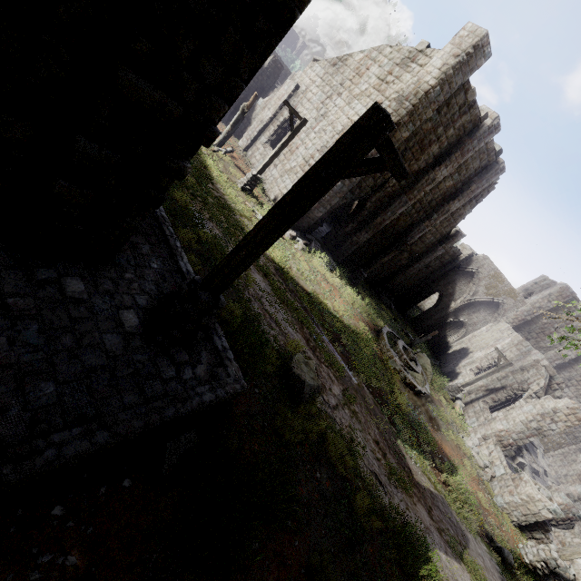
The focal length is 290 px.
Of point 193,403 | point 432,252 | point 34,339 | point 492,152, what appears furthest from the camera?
point 432,252

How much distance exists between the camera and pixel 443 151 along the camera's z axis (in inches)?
675

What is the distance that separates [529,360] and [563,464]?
56.5ft

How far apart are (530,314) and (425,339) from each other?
1572 centimetres

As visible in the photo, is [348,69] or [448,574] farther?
[348,69]

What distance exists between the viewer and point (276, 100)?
69.3 feet

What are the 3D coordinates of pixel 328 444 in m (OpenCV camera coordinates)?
(0.98, 4.02, 7.59)

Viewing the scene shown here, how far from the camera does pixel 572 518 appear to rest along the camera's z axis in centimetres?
1659

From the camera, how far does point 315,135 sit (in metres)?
18.1

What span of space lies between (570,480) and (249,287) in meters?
36.7

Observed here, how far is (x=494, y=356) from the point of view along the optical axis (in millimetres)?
24938

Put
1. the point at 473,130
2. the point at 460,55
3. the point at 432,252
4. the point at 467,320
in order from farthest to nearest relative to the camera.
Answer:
the point at 467,320, the point at 432,252, the point at 473,130, the point at 460,55

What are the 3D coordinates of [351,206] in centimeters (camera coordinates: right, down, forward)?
(561, -768, 2658)

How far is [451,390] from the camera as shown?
69.1ft

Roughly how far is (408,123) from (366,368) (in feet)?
39.7

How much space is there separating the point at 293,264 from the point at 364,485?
372 inches

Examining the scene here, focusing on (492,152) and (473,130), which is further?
(492,152)

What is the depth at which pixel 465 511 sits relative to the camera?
10.5m

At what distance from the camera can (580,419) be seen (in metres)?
15.7

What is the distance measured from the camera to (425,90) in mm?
13508

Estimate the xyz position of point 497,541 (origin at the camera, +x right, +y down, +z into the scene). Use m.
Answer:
(8.03, 9.76, 11.30)

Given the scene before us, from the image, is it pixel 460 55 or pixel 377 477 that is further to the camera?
pixel 460 55

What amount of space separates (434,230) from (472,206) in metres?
3.19
